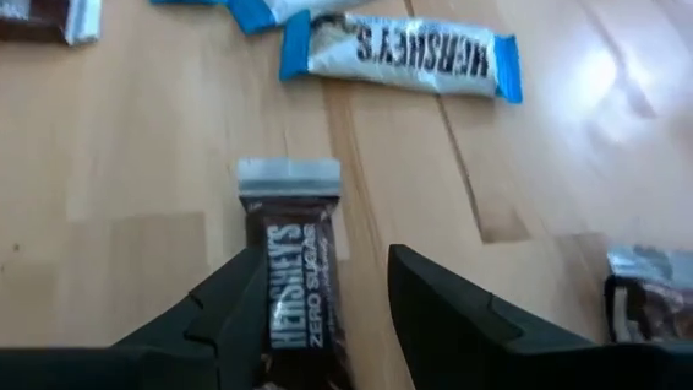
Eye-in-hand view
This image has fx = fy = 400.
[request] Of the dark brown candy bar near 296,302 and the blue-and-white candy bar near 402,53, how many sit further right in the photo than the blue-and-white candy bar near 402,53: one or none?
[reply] none
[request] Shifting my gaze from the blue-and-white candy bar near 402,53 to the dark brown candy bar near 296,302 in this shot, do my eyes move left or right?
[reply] left
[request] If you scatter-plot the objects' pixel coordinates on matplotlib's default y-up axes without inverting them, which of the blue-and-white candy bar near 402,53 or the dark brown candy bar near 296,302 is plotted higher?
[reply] the dark brown candy bar
